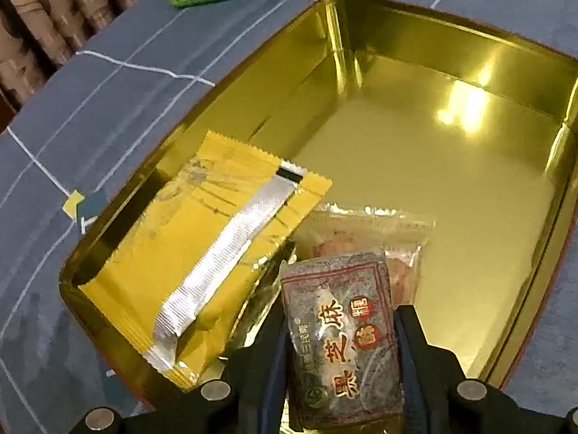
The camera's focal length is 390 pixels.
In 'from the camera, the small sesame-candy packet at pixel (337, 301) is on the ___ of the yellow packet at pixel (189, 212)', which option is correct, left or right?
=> Right.
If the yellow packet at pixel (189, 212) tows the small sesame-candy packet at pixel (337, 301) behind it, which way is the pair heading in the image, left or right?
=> Left.
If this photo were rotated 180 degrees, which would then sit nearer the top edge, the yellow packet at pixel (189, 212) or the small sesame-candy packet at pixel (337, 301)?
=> The small sesame-candy packet.
